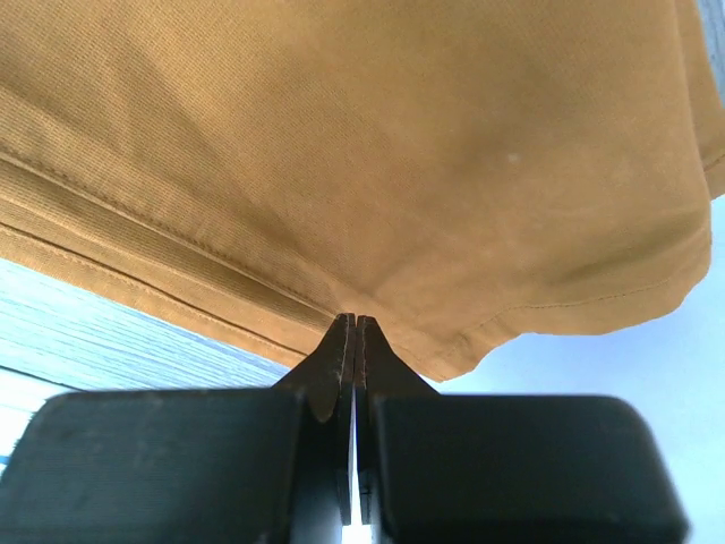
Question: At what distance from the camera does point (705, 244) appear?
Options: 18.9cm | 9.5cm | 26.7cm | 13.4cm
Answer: 13.4cm

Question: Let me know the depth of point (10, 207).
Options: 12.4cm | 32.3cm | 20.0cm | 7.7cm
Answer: 12.4cm

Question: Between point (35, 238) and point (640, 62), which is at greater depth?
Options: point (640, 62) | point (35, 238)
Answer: point (35, 238)

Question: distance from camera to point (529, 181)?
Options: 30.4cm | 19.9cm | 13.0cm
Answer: 13.0cm

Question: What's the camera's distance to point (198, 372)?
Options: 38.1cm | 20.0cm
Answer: 20.0cm

